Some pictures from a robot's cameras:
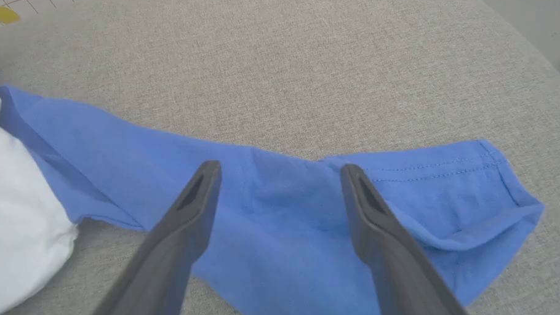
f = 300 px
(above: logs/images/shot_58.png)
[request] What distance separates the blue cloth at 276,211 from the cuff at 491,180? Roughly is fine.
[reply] 117 mm
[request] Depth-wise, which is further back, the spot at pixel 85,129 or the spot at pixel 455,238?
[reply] the spot at pixel 85,129
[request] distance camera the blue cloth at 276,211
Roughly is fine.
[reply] 162 mm
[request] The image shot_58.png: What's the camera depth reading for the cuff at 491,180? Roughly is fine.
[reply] 167 mm
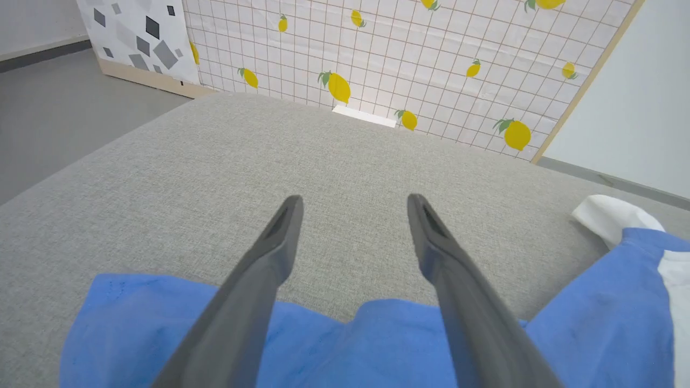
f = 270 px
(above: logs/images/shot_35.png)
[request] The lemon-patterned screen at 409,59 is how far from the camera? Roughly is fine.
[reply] 762 mm
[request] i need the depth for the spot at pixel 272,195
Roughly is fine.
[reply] 246 mm
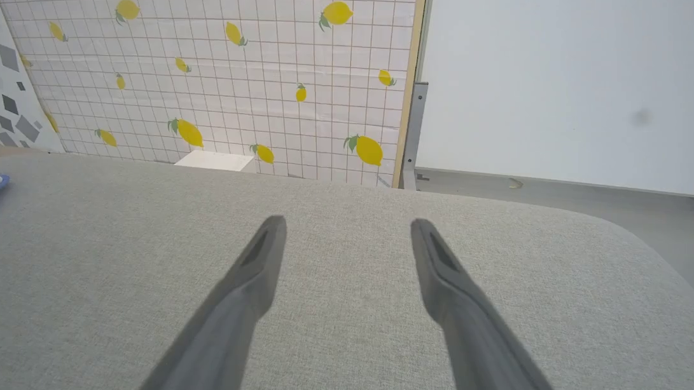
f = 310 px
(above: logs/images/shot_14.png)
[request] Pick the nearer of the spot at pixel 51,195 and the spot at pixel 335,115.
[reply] the spot at pixel 51,195
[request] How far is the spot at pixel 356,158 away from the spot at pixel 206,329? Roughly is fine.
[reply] 900 mm
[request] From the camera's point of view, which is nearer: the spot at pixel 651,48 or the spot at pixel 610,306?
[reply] the spot at pixel 610,306
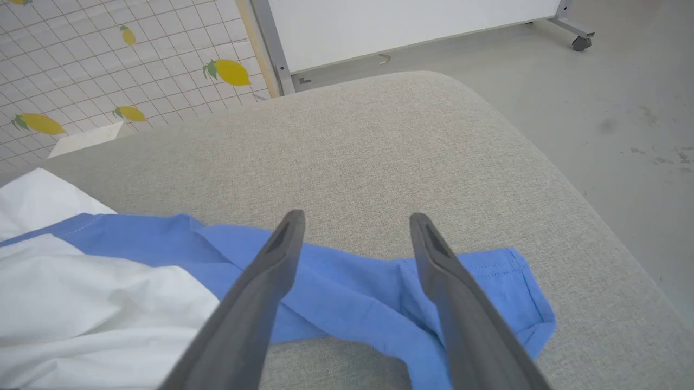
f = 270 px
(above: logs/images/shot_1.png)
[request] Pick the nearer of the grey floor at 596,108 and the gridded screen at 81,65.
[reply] the gridded screen
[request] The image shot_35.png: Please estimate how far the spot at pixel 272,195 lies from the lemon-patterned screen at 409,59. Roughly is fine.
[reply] 688 mm
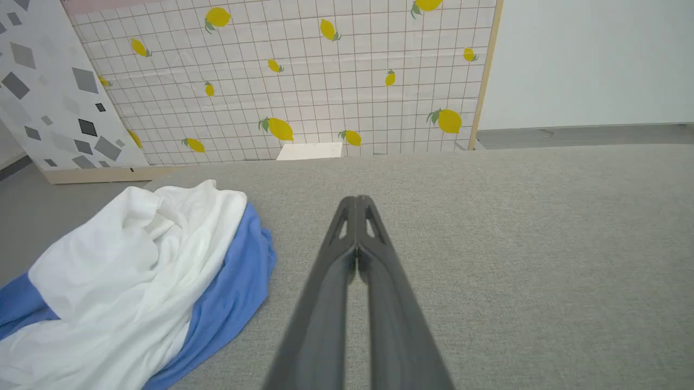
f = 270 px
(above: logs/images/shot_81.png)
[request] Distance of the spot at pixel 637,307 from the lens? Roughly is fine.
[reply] 199 mm
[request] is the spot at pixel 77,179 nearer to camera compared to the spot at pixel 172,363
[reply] no
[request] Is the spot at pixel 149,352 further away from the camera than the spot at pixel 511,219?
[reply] no
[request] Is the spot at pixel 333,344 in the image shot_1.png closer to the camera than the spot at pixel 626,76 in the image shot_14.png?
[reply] yes
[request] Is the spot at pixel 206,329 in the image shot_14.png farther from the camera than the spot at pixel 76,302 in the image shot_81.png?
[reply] no
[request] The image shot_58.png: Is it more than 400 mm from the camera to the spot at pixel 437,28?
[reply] no
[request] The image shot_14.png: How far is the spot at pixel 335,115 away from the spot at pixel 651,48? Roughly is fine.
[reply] 872 mm
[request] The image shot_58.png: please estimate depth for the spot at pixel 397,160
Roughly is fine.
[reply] 176 mm
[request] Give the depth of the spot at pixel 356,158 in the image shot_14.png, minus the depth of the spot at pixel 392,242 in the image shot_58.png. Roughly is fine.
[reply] 877 mm
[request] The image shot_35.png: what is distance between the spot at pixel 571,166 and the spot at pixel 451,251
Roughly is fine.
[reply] 1240 mm
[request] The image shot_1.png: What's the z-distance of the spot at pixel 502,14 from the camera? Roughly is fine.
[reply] 1009 mm
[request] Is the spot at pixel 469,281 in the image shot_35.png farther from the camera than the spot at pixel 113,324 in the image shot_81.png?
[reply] no
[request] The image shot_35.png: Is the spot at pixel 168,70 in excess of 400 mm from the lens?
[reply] yes
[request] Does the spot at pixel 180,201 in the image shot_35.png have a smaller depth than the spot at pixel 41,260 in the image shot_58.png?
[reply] no
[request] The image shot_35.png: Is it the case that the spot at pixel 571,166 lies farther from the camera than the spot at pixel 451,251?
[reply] yes
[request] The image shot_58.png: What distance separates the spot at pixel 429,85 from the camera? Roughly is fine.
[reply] 209 mm
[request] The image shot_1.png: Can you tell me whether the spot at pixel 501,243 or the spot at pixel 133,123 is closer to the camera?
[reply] the spot at pixel 501,243
